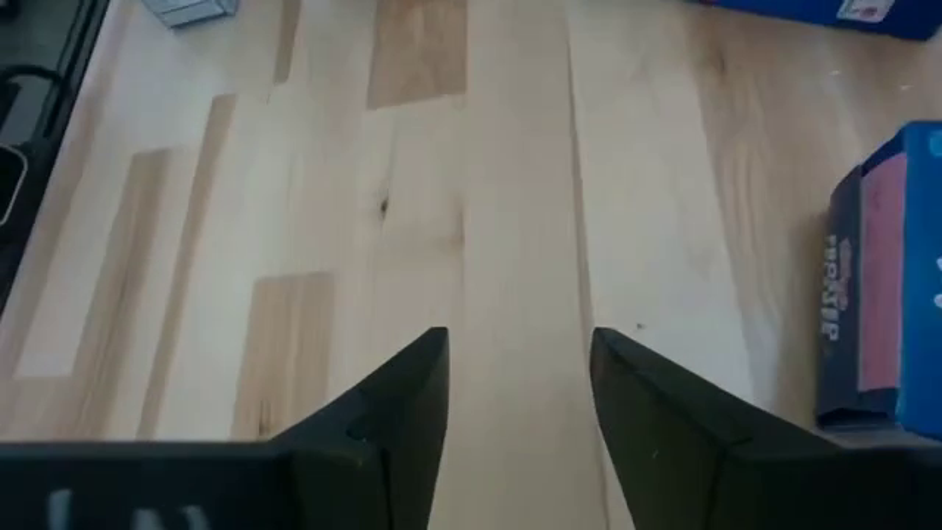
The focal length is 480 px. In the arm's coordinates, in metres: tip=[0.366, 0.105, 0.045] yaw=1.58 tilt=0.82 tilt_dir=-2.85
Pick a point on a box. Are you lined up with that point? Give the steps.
Box: at (880, 295)
Where the gripper would land if lowered straight down: (553, 381)
Offset right in the image ≈ 0.079 m
Offset up in the image ≈ 0.010 m
Image right, in the arm's axes = (cos(yaw), sin(yaw)) = (cos(1.58), sin(1.58)) = (-0.009, 1.000)
Image up, in the arm's axes = (-sin(yaw), cos(yaw)) = (-1.000, -0.009)
Move = offset right × image right + offset up × image up = 0.079 × (-0.009, 1.000) + 0.010 × (-1.000, -0.009) = (-0.011, 0.079) m
Target = tip + move = (0.366, 0.105) + (-0.011, 0.079) = (0.355, 0.184) m
Length of the move = √((-0.011)² + 0.079²) = 0.080 m
Lined up (within 0.02 m)? 0.080 ≥ 0.02, so no
